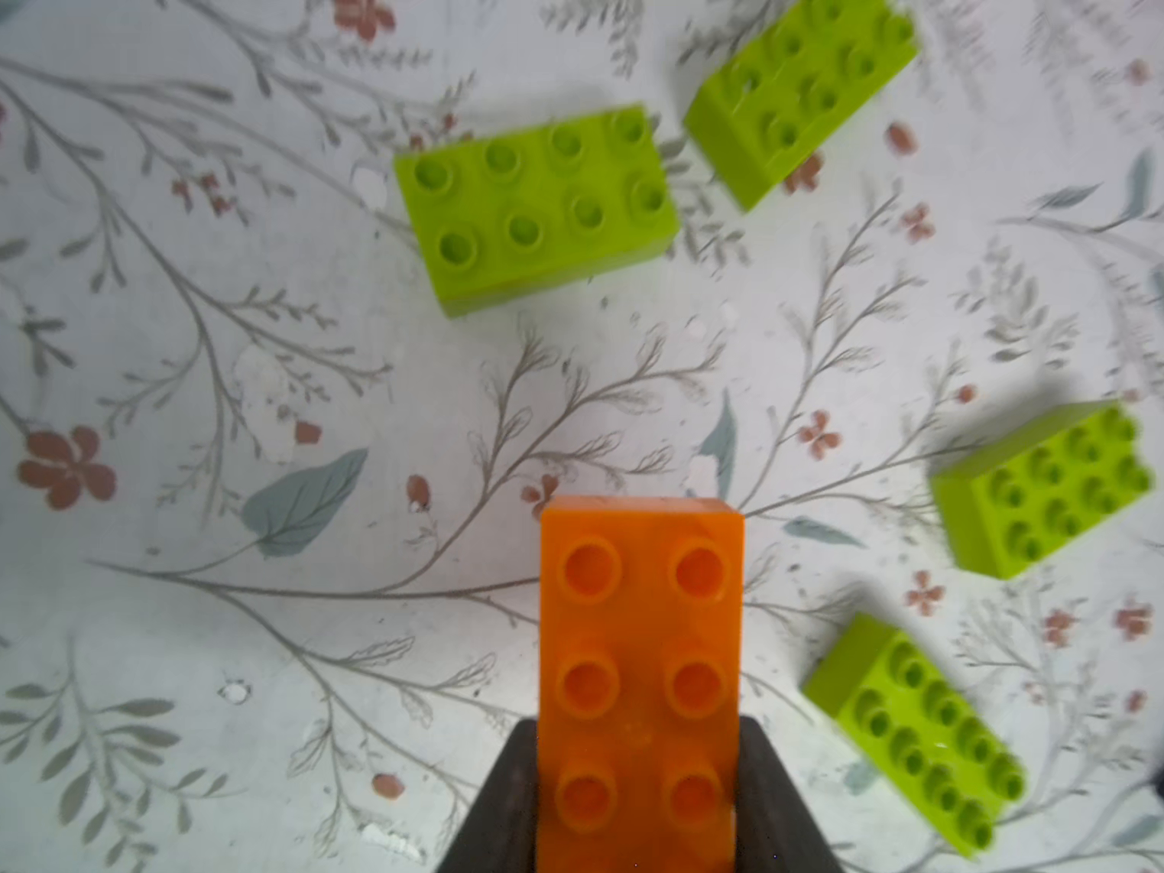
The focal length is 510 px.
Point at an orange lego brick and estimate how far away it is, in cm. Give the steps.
Position in the image: (640, 559)
Opposite edges: (539, 706), (736, 709)
Size in pixels = √((736 - 539)² + (709 - 706)²) = 197 px
Actual size ≈ 2.8 cm
Distance = focal length × actual size / size in pixels = 510 × 2.8 / 197 = 7.2 cm
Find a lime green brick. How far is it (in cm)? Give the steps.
Position in the image: (537, 208)
Opposite edges: (418, 239), (662, 166)
Size in pixels = √((662 - 418)² + (239 - 166)²) = 255 px
Actual size ≈ 6.0 cm
Distance = focal length × actual size / size in pixels = 510 × 6.0 / 255 = 12.0 cm
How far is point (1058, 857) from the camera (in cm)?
17.5
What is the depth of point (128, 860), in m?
0.117
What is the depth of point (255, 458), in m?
0.124
